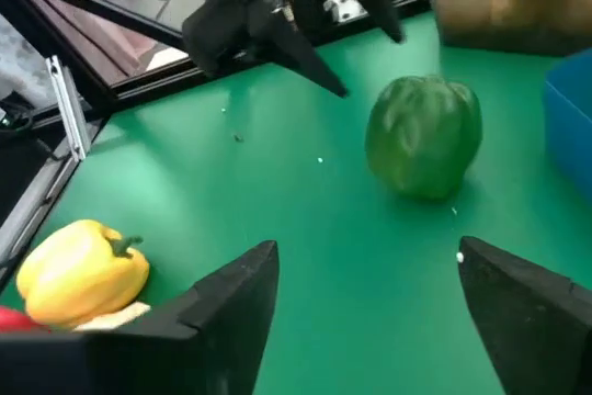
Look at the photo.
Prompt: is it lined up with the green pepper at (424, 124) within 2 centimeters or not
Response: No

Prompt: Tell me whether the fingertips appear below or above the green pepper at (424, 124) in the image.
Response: The fingertips appear below the green pepper at (424, 124) in the image.

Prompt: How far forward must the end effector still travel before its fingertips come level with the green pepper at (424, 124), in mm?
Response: Roughly 144 millimeters ahead of the tips.

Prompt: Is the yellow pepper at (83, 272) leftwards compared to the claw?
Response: Yes

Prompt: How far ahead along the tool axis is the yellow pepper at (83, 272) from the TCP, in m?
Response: I'd say 0.13 meters.

